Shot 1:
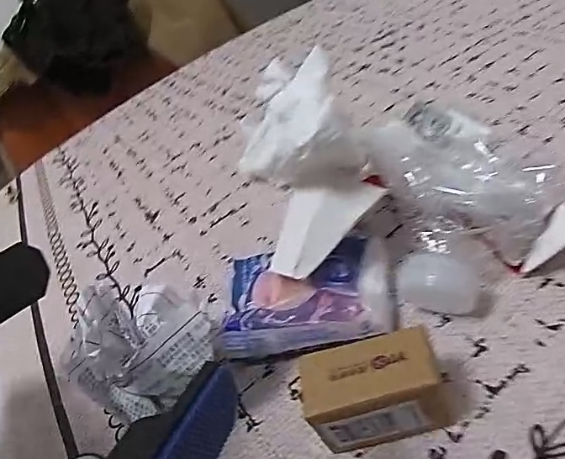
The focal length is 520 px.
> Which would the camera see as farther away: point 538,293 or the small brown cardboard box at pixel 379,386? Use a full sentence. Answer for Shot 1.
Between point 538,293 and the small brown cardboard box at pixel 379,386, the one lying at greater depth is point 538,293.
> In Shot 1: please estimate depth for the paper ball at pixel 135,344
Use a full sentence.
The distance from the camera to the paper ball at pixel 135,344 is 189 mm.
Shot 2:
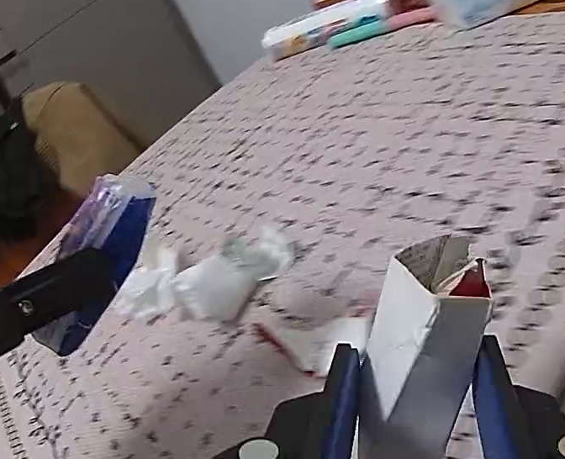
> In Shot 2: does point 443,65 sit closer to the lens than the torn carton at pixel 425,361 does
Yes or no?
No.
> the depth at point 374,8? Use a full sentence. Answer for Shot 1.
Looking through the camera, point 374,8 is about 561 mm away.
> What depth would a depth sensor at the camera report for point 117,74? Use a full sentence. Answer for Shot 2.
The distance between the lens and point 117,74 is 1860 mm.
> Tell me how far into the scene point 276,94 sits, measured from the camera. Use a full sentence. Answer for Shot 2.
Measured from the camera, point 276,94 is 620 mm away.
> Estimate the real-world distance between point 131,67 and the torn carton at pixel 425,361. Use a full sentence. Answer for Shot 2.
The estimated distance from the torn carton at pixel 425,361 to point 131,67 is 2004 mm.
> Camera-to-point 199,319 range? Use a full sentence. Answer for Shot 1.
From the lens, point 199,319 is about 184 mm away.
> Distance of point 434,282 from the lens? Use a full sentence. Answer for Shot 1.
Point 434,282 sits 192 mm from the camera.
